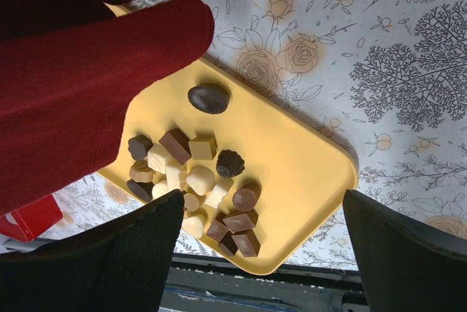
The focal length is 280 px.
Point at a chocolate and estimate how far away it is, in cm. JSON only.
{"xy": [207, 95], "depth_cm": 24.0}
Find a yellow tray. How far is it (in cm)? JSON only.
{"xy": [302, 167], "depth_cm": 26.7}
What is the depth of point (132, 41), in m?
0.12
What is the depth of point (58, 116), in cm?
12.8
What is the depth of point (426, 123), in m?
0.21
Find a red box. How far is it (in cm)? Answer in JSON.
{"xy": [21, 224], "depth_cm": 43.3}
